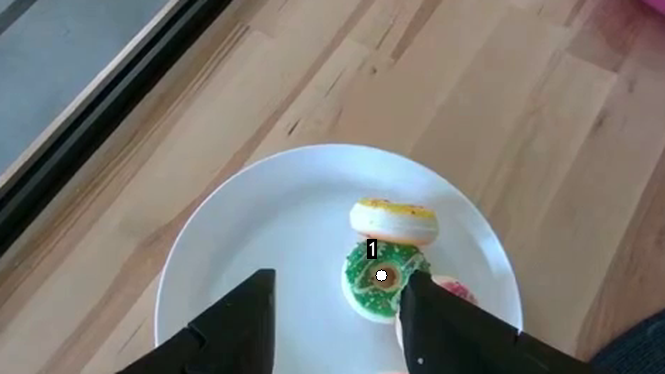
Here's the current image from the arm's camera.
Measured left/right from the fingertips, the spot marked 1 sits 0.035 m right.
